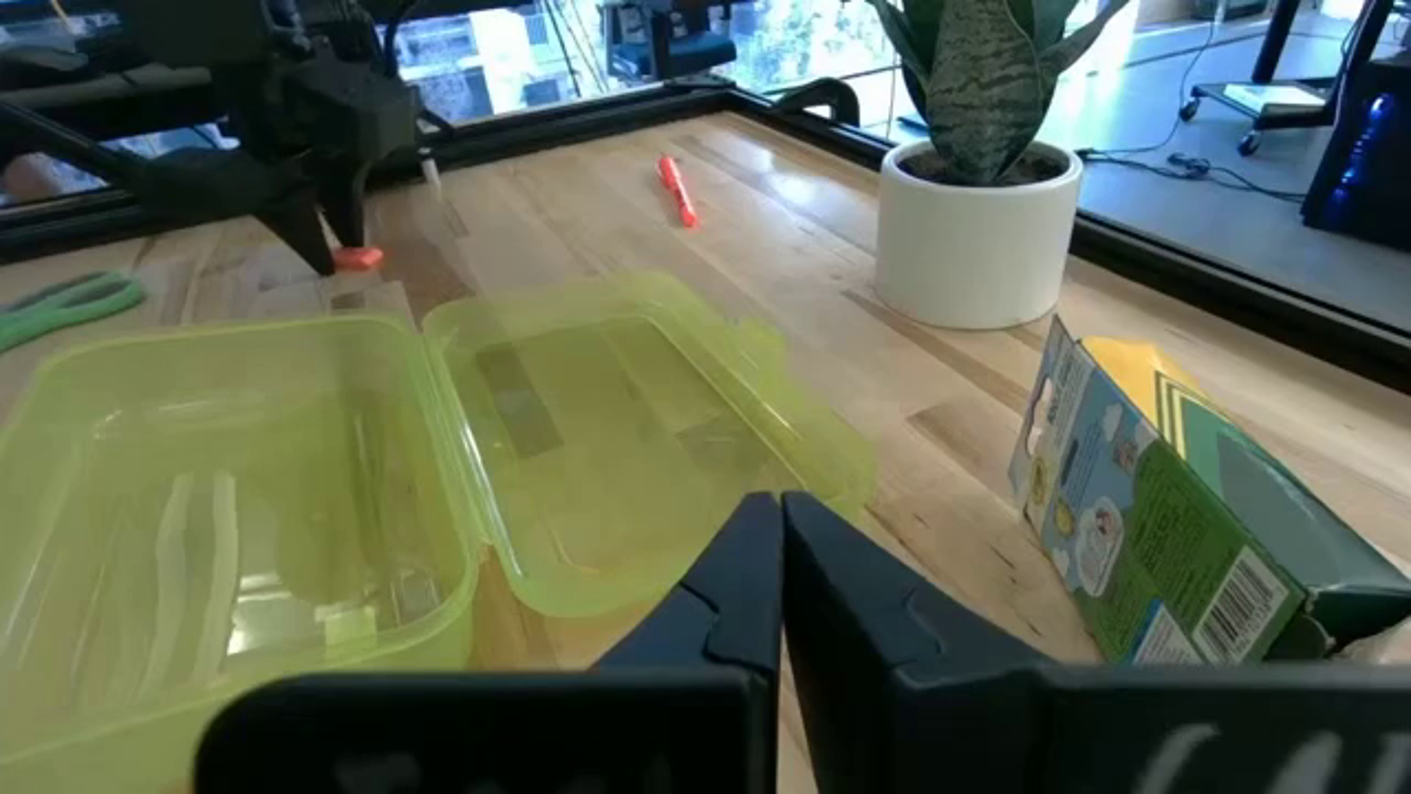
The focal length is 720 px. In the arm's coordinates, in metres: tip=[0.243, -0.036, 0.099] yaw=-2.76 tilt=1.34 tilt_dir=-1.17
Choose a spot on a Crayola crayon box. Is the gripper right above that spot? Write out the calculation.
Crayola crayon box: at (1218, 572)
Spot straight below the gripper: below the picture
Gap right in the picture ≈ 0.100 m
Gap up in the picture ≈ 0.032 m
Picture right, in the arm's axes = (cos(yaw), sin(yaw)) = (cos(-2.76), sin(-2.76)) = (-0.928, -0.372)
Picture up, in the arm's axes = (-sin(yaw), cos(yaw)) = (0.372, -0.928)
Move = gap right · picture right + gap up · picture up = 0.100 · (-0.928, -0.372) + 0.032 · (0.372, -0.928) = (-0.081, -0.067) m
New position = tip + move = (0.243, -0.036) + (-0.081, -0.067) = (0.162, -0.103) m
Distance to move = √((-0.081)² + (-0.067)²) = 0.105 m
Lined up (within 0.02 m)? 0.105 ≥ 0.02, so no
